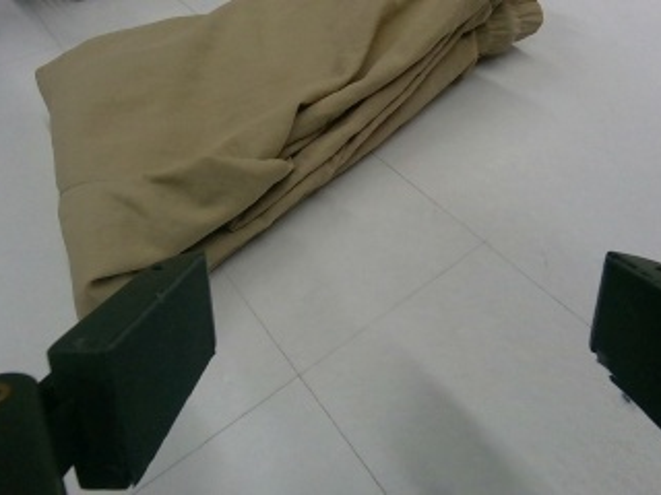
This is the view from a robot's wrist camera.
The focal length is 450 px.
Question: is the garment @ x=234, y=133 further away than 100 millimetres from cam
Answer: yep

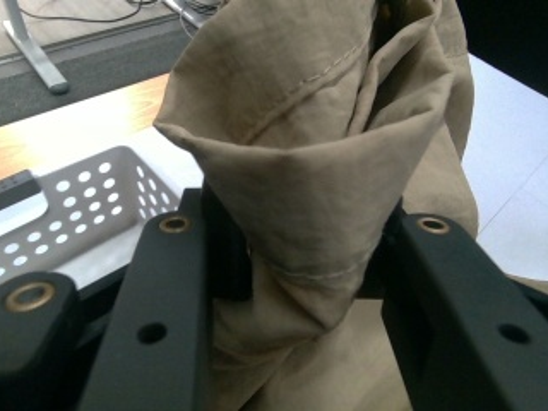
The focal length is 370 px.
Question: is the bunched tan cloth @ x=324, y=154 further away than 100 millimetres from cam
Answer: nope

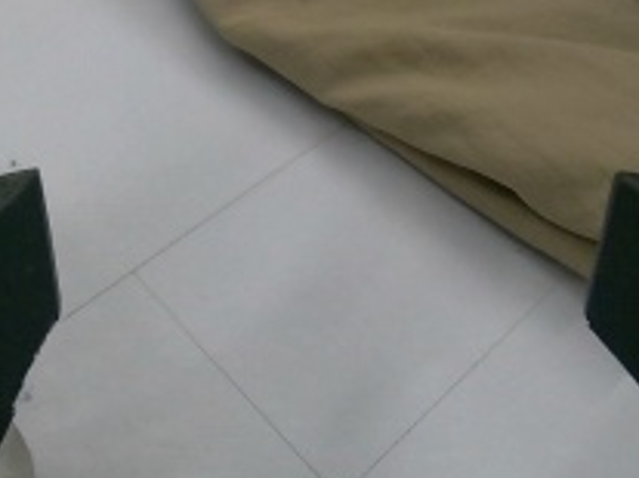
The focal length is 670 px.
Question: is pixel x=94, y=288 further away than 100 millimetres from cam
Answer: yep

